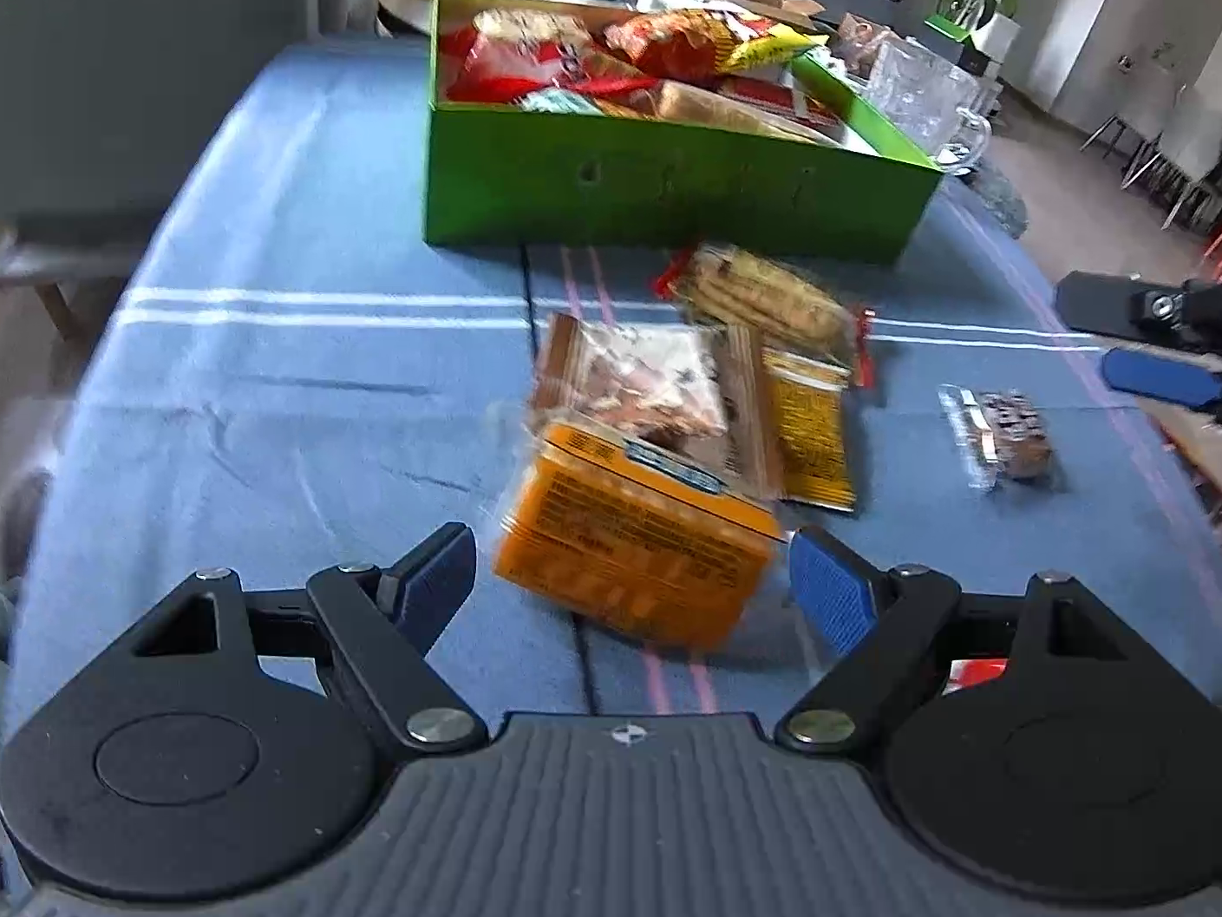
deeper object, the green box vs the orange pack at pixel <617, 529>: the green box
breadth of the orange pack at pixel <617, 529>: 6.9 cm
